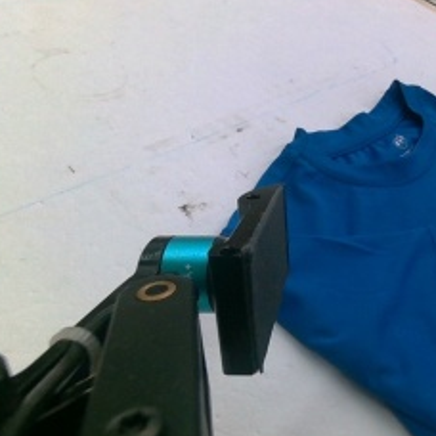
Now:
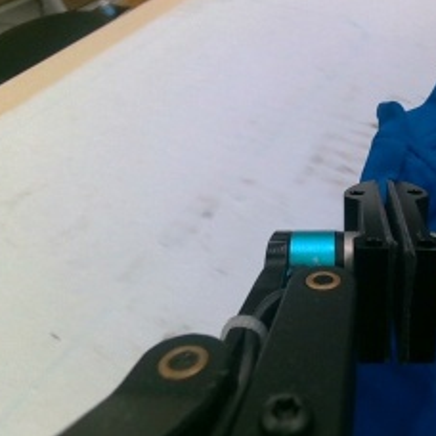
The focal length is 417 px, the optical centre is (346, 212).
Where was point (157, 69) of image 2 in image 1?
[211, 11]
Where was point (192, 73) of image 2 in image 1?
[242, 26]
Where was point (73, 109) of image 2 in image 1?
[124, 8]
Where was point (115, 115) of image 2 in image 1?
[165, 28]
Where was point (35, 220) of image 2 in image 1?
[68, 75]
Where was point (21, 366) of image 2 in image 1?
[31, 181]
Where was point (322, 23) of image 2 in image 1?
[361, 38]
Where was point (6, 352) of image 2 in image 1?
[16, 165]
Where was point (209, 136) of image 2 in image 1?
[250, 76]
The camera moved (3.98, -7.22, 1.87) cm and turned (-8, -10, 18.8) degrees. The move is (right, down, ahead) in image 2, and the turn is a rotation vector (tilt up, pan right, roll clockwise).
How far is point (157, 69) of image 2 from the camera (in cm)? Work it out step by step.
In image 1: (211, 11)
Lens distortion: small
Corrected for the turn = (211, 11) rotated by (8, 10, -18.8) degrees = (213, -6)
Shift in y = -6 - 69 = -75 px
Pixels from centre = -6 - 212 = -218 px
Depth = (focal length · move down - pixels from centre · move ahead) / shift = (417 · (-7.22) - (-218) · 1.87) / (-75) = (-3010.74 - (-407.66)) / (-75) = -2603.08 / (-75) = 34.7 cm
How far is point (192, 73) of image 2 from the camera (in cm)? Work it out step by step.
In image 1: (242, 26)
Lens distortion: small
Corrected for the turn = (242, 26) rotated by (8, 10, -18.8) degrees = (246, -4)
Shift in y = -4 - 73 = -77 px
Pixels from centre = -4 - 212 = -216 px
Depth = (focal length · move down - pixels from centre · move ahead) / shift = (417 · (-7.22) - (-216) · 1.87) / (-77) = (-3010.74 - (-403.92)) / (-77) = -2606.82 / (-77) = 33.9 cm
